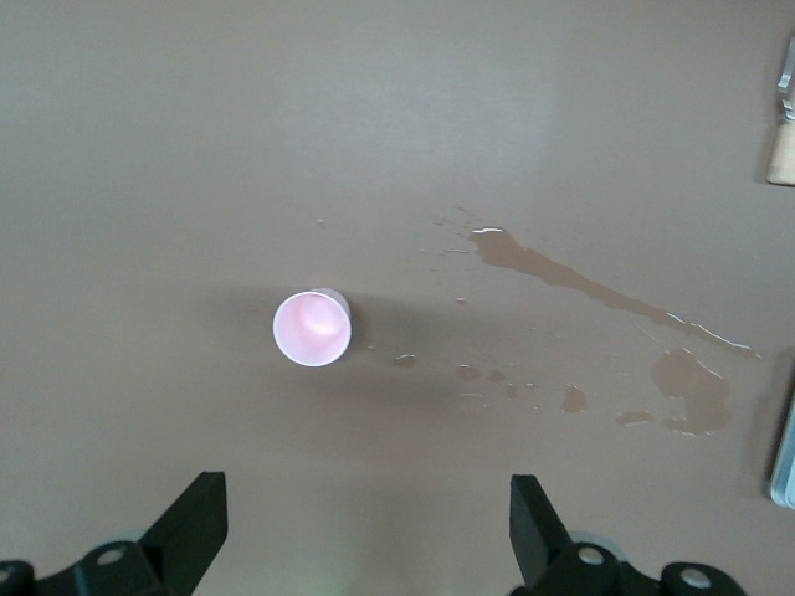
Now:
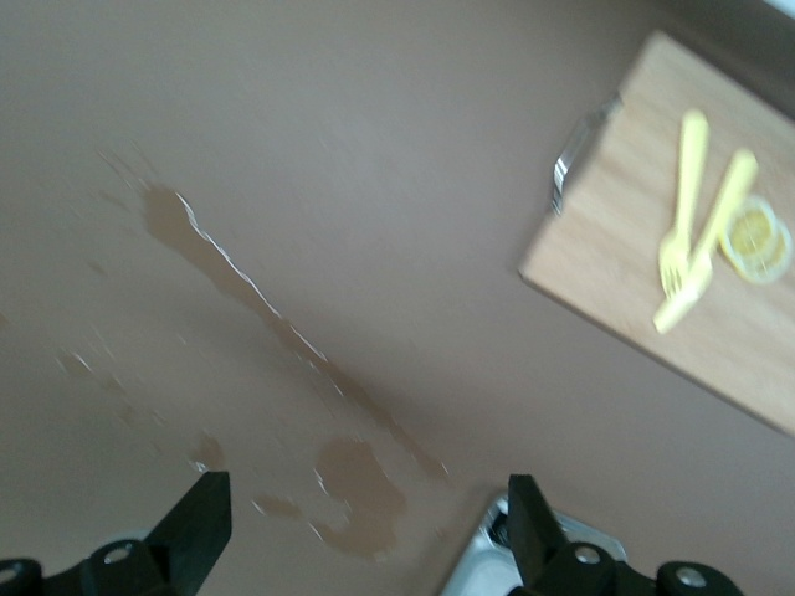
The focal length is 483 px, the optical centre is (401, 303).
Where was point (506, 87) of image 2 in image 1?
[715, 41]
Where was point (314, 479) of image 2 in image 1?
[655, 390]
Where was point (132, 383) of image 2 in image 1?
[508, 369]
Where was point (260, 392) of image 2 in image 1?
[597, 343]
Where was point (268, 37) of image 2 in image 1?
[524, 89]
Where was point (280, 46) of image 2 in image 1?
[534, 91]
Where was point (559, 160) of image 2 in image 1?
[777, 78]
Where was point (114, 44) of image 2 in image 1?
[422, 143]
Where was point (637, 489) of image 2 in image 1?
out of view
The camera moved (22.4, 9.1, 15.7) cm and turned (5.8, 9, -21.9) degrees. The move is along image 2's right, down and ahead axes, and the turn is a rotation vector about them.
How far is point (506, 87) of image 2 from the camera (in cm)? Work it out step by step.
In image 1: (715, 41)
Lens distortion: small
Without the rotation = (715, 41) rotated by (-5.8, -9, 21.9) degrees = (664, 224)
Shift in x = 664 - 506 = 158 px
Pixels from centre = 664 - 401 = 263 px
Depth = (focal length × move right - pixels from centre × move ahead) / shift = (483 × 22.4 - 263 × 15.7) / 158 = (10819.2 - 4129.1) / 158 = 6690.1 / 158 = 42.3 cm
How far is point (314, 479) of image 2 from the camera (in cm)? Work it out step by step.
In image 1: (655, 390)
Lens distortion: small
Without the rotation = (655, 390) rotated by (-5.8, -9, 21.9) degrees = (516, 507)
Shift in x = 516 - 314 = 202 px
Pixels from centre = 516 - 401 = 115 px
Depth = (focal length × move right - pixels from centre × move ahead) / shift = (483 × 22.4 - 115 × 15.7) / 202 = (10819.2 - 1805.5) / 202 = 9013.7 / 202 = 44.6 cm
